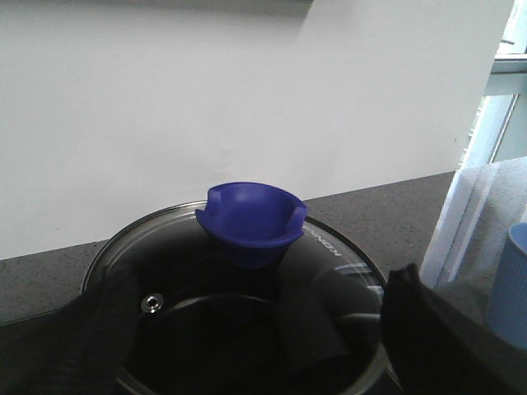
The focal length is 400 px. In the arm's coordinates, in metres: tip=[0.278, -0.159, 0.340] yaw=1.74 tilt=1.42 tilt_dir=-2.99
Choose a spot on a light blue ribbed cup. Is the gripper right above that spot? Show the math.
Light blue ribbed cup: pixel (507, 304)
Spot straight below the gripper: below the image
Gap right in the image ~ 0.262 m
Gap up in the image ~ 0.201 m
Image right, in the arm's axes = (cos(yaw), sin(yaw)) = (cos(1.74), sin(1.74)) = (-0.168, 0.986)
Image up, in the arm's axes = (-sin(yaw), cos(yaw)) = (-0.986, -0.168)
Move = gap right * image right + gap up * image up = 0.262 * (-0.168, 0.986) + 0.201 * (-0.986, -0.168) = (-0.242, 0.225) m
Goal = tip + move = (0.278, -0.159) + (-0.242, 0.225) = (0.036, 0.066) m
Length of the move = sqrt((-0.242)**2 + 0.225**2) = 0.330 m
Lined up (within 0.02 m)? 0.330 >= 0.02, so no
